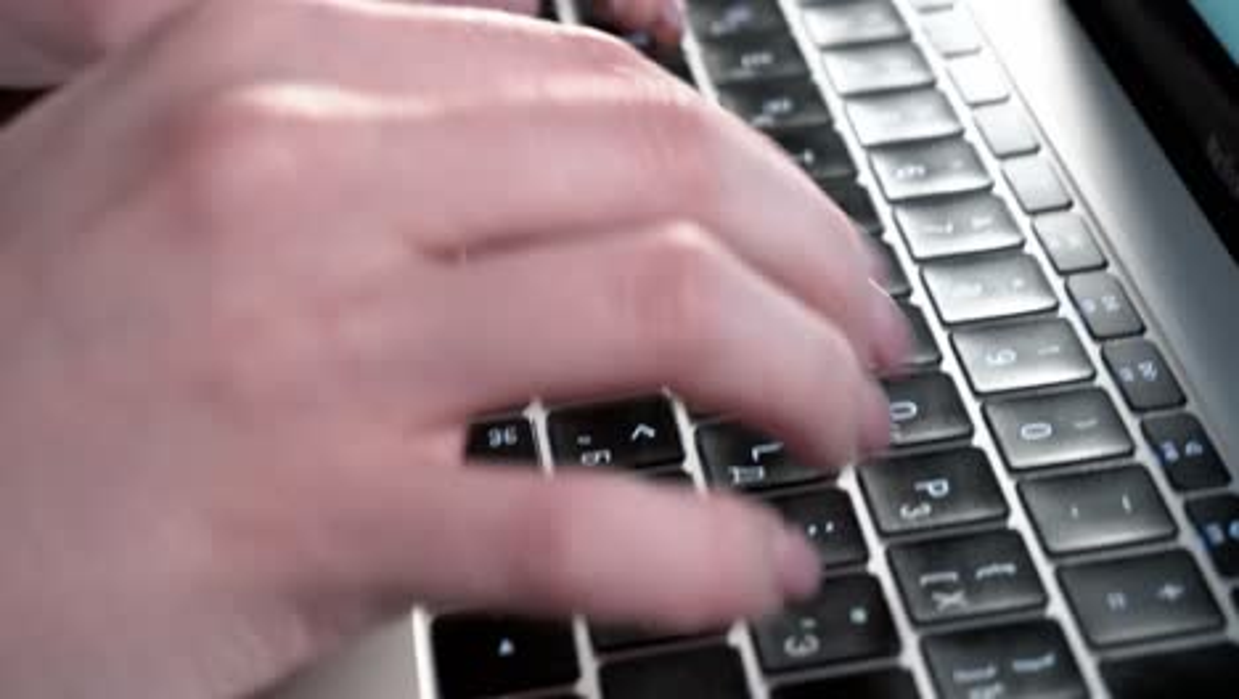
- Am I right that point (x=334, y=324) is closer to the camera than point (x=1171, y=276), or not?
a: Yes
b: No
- a: Yes
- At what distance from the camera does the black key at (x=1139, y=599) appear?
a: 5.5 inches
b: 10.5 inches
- b: 10.5 inches
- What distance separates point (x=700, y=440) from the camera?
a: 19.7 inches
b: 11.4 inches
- b: 11.4 inches
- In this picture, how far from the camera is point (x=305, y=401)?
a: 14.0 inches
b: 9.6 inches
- b: 9.6 inches
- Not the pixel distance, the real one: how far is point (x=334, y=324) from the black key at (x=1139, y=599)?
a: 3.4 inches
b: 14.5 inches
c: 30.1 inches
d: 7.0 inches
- a: 3.4 inches
